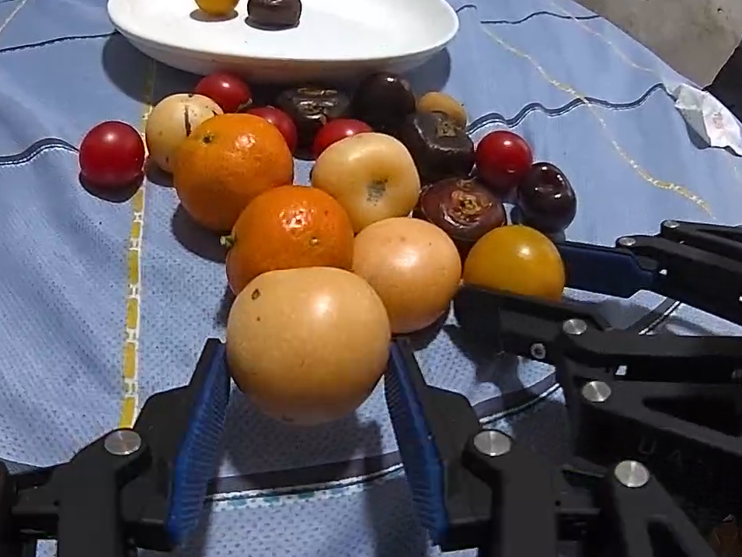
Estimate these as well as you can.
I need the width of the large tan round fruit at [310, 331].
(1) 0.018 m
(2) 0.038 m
2
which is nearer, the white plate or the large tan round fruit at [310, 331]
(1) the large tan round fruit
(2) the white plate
1
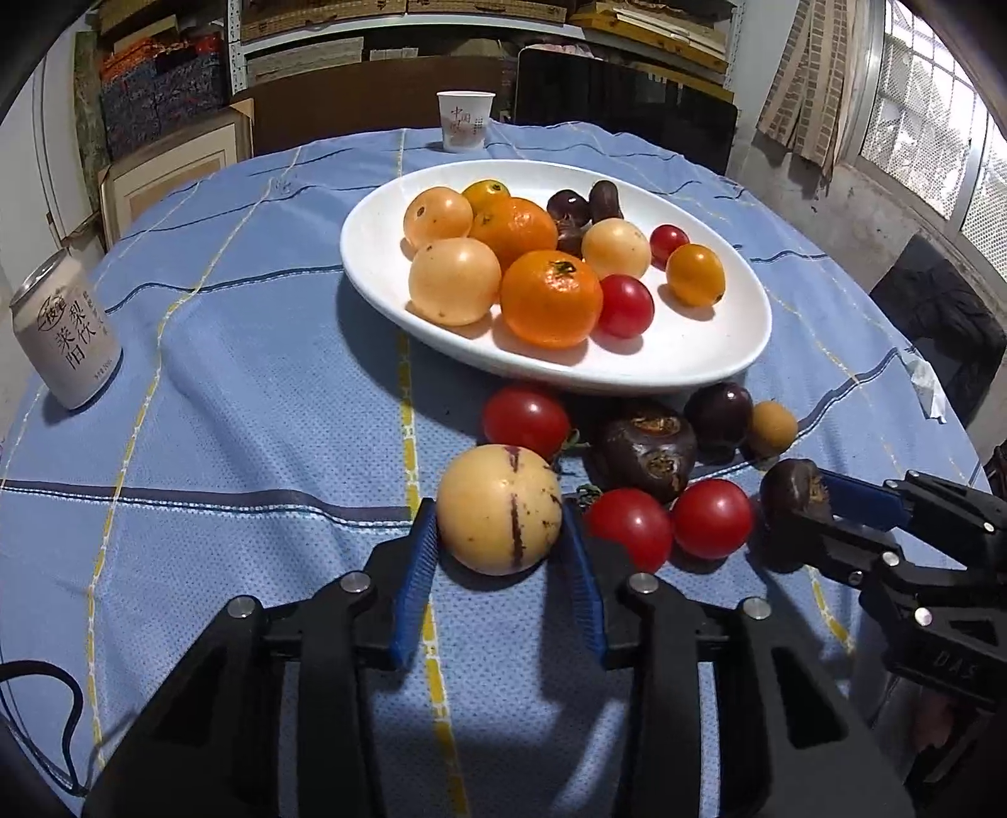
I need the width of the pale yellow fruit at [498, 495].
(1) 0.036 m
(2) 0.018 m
1
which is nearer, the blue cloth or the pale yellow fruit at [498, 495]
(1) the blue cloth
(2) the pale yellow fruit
2
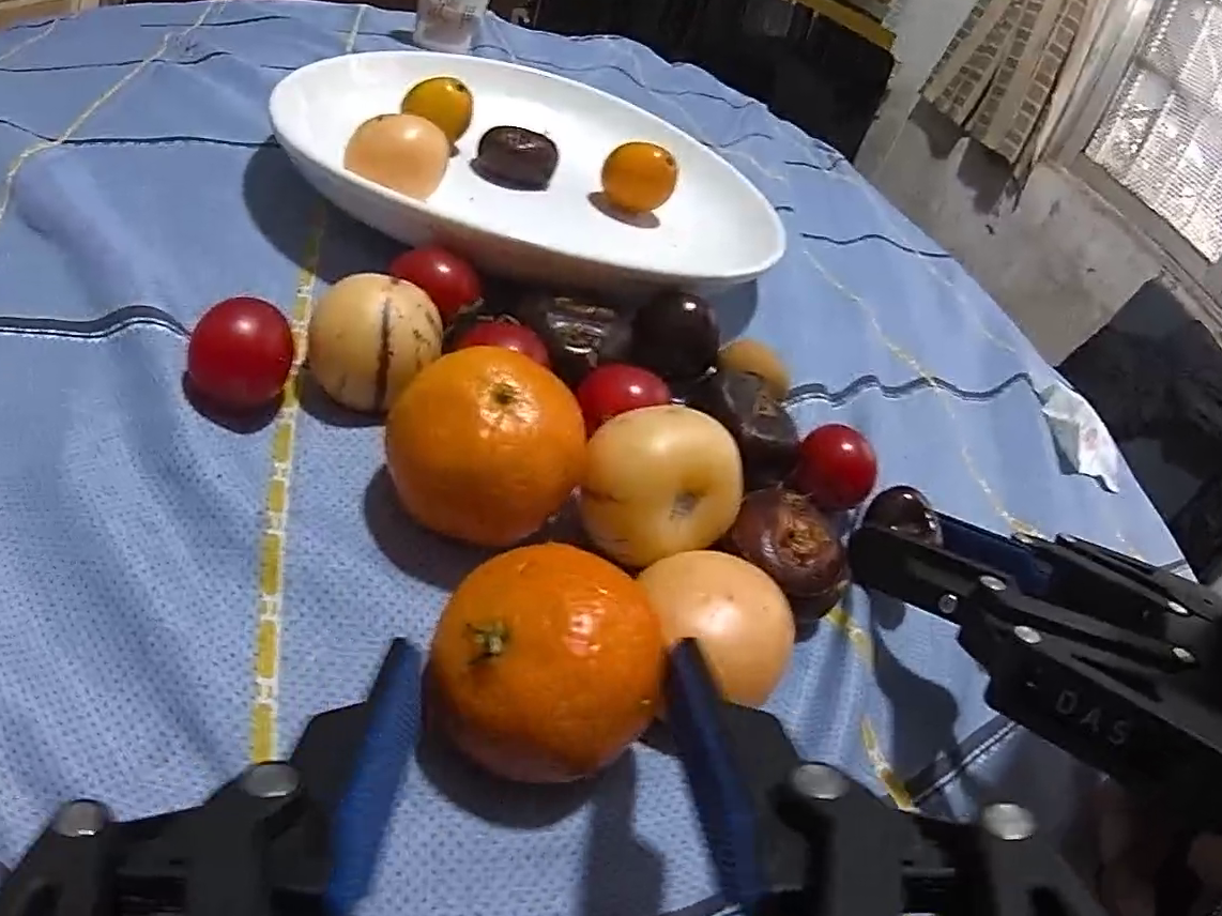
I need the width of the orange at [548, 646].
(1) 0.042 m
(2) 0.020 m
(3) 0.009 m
1
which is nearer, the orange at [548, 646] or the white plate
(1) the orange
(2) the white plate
1
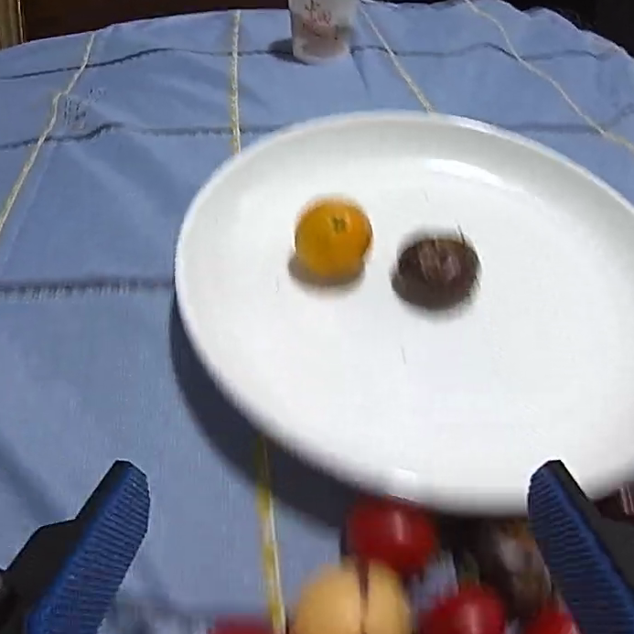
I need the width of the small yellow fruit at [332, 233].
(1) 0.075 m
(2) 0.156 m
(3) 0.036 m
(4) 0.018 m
3
